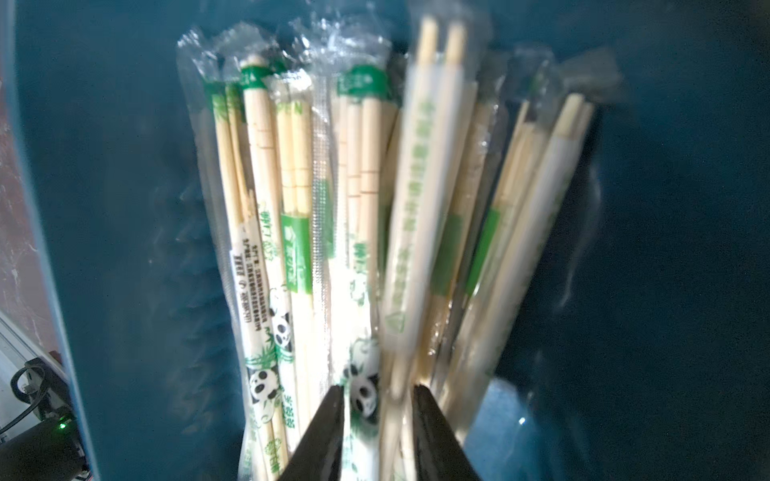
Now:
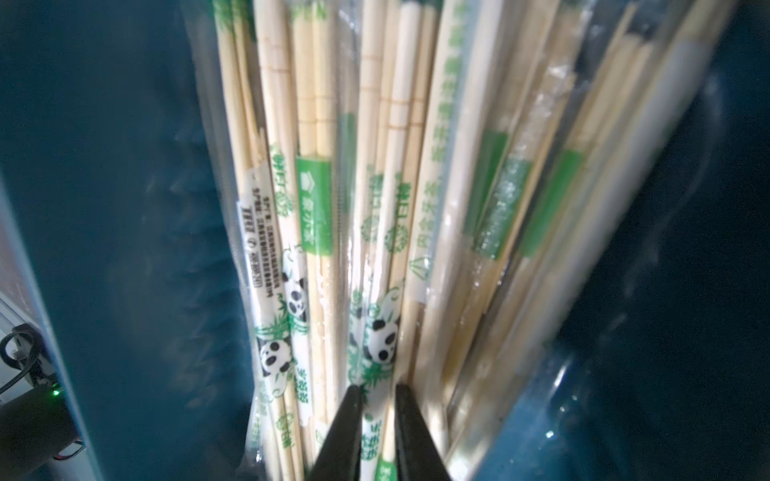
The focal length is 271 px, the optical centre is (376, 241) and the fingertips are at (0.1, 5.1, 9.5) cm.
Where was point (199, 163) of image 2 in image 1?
[199, 217]
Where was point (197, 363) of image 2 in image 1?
[195, 391]
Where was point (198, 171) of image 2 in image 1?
[198, 224]
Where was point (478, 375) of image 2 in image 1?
[440, 399]
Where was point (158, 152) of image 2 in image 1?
[165, 207]
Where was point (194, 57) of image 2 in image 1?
[196, 140]
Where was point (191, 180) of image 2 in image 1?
[193, 230]
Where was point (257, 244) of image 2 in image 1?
[247, 285]
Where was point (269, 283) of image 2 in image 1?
[257, 318]
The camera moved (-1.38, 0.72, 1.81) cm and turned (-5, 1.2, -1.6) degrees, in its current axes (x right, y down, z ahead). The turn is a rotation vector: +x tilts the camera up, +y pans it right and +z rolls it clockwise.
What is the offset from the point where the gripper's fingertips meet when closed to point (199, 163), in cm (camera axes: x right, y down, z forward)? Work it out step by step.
Match in image 1: (199, 217)
Lens distortion: small, but non-square pixels can throw off triangulation
Depth ~ 9.4 cm
Right of the camera ~ -6.2 cm
Down from the camera ~ -2.5 cm
From the fingertips = (right, down, depth) - fingertips = (-6.2, -2.5, 9.4) - (0.1, 5.1, 9.5) = (-6.3, -7.6, -0.1) cm
Between the fingers? no
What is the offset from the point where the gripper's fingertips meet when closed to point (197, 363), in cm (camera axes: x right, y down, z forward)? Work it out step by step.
Match in image 1: (195, 391)
Lens distortion: small
Without the rotation = (195, 391) rotated by (5, -1.2, 1.6) degrees = (191, 358)
Parallax in x = 191 - 197 = -6 px, too small to triangulate
Depth ~ 11.8 cm
Right of the camera ~ -7.8 cm
Down from the camera ~ 5.0 cm
From the fingertips = (right, down, depth) - fingertips = (-7.8, 5.0, 11.8) - (0.1, 5.1, 9.5) = (-7.9, -0.1, 2.3) cm
Between the fingers? no
